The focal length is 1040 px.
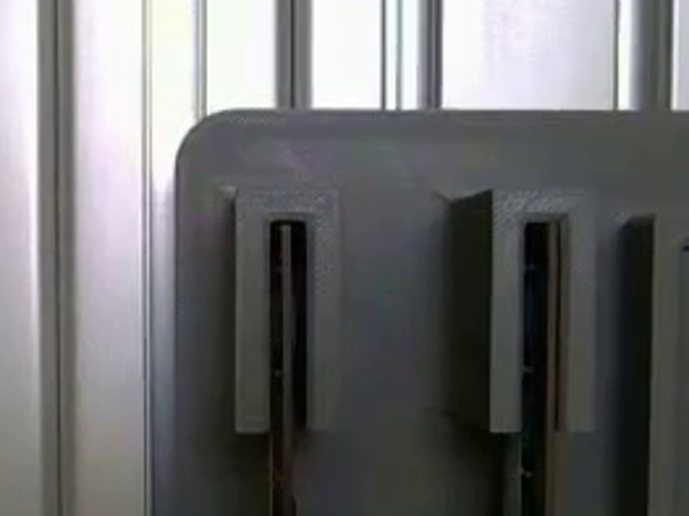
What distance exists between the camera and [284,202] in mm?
146

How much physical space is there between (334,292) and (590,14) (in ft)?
0.231

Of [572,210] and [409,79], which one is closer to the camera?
[572,210]

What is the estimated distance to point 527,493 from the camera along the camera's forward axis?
0.161m

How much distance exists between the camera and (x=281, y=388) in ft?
0.481

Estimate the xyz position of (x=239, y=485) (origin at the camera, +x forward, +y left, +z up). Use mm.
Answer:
(164, 17, -37)

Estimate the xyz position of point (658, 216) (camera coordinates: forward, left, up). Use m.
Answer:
(0.166, -0.047, 0.006)

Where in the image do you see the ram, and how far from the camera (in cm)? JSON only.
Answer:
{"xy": [281, 472], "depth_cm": 15.3}

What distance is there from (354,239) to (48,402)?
0.057 m

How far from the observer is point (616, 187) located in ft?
0.566

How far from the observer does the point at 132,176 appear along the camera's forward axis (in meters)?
0.171

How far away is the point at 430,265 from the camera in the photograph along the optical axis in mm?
168

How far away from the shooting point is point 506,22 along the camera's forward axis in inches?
7.11

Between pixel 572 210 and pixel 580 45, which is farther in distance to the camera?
pixel 580 45

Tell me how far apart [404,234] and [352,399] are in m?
0.027

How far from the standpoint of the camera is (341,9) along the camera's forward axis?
0.580ft

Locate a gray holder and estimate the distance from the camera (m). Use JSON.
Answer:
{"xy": [417, 182], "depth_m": 0.168}

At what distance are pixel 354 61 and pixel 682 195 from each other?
5.7 cm
